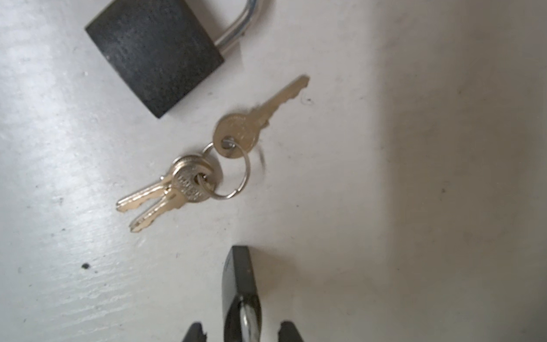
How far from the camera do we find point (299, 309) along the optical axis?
0.14 m

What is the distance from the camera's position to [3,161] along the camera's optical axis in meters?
0.09

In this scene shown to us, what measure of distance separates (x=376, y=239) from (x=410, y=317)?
0.157ft

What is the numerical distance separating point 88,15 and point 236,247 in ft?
0.30

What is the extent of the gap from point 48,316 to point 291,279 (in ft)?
0.34

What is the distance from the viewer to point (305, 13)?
100mm

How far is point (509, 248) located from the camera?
148mm

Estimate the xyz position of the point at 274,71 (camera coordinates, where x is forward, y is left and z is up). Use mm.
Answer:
(104, 0, 33)

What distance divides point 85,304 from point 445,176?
6.24 inches

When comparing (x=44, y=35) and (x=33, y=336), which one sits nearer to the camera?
(x=44, y=35)

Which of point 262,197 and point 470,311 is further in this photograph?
point 470,311

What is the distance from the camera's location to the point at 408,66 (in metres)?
0.11

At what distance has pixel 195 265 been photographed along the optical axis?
12.0 centimetres

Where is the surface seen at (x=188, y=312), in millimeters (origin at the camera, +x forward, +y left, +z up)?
(126, 38, -58)

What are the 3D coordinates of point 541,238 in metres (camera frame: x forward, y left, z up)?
(0.149, -0.123, -0.029)

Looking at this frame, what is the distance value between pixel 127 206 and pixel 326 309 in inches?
3.87

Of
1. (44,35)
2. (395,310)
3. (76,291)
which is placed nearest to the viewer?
(44,35)

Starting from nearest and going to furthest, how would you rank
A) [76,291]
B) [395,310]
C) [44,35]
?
[44,35]
[76,291]
[395,310]

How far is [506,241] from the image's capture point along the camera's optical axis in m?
0.15

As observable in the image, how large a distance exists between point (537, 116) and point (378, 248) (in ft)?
0.26

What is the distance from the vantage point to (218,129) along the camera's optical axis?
0.10 meters

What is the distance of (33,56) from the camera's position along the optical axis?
0.286ft

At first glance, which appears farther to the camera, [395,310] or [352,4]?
[395,310]
